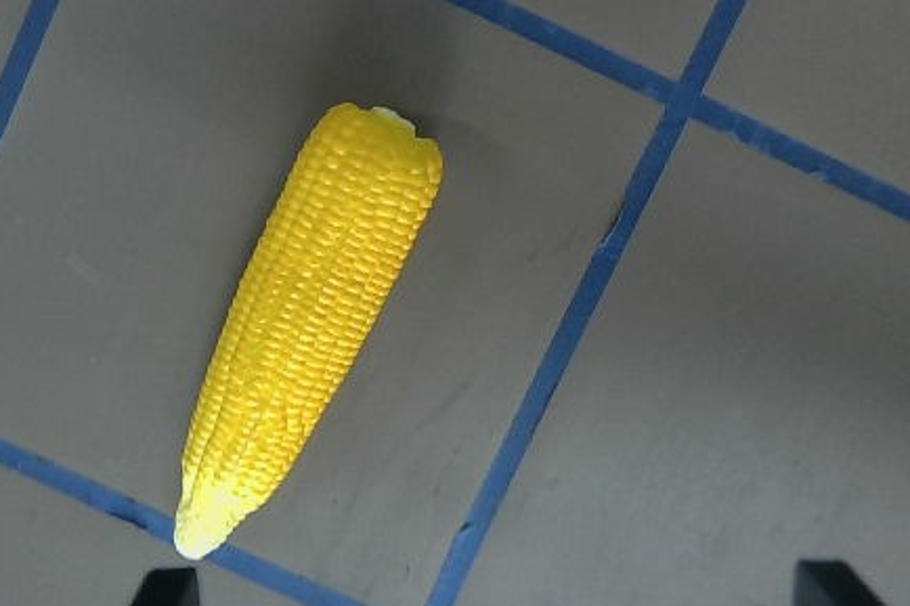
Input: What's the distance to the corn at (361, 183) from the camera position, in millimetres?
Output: 331mm.
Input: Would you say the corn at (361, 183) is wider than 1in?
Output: Yes.
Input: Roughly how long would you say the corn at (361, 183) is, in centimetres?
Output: 18.4cm.
